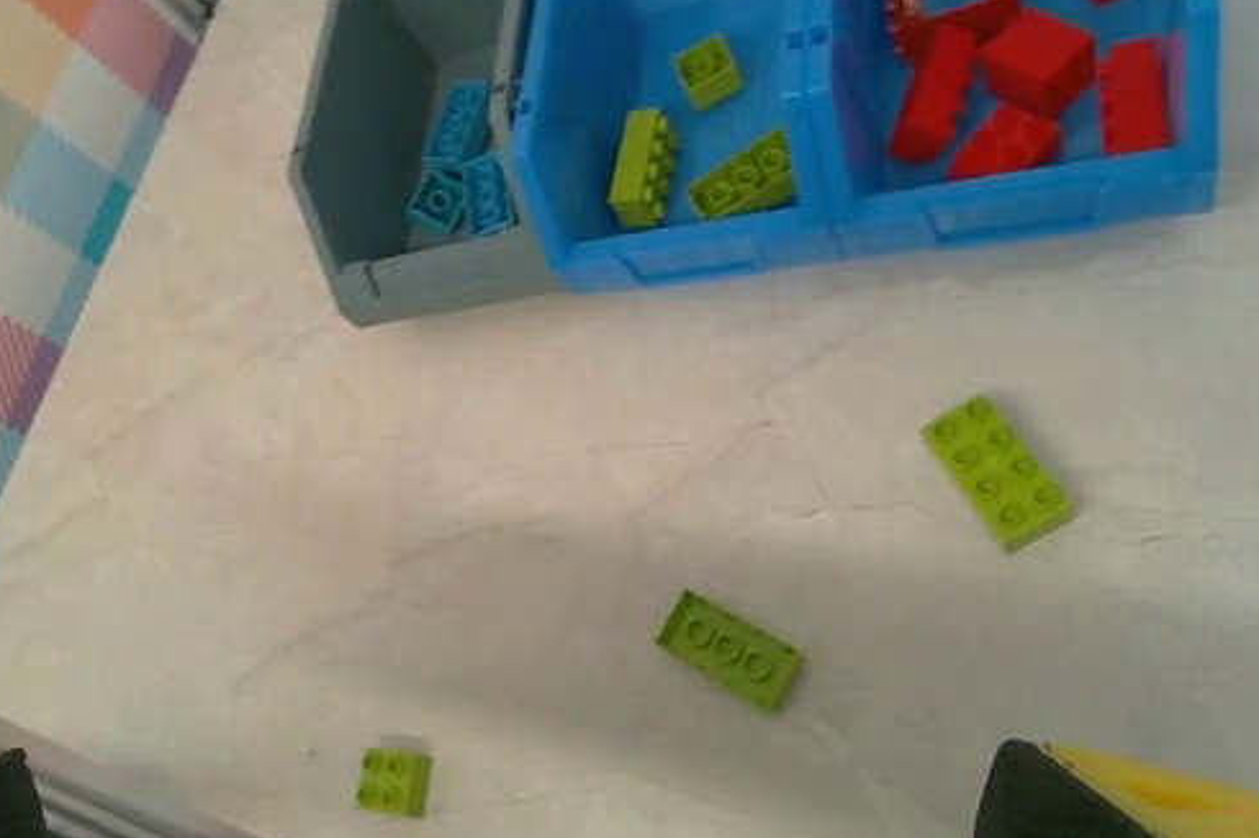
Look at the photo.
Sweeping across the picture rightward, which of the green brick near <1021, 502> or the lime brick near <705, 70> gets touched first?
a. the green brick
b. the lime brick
b
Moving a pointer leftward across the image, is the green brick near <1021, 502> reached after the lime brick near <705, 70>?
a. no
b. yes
a
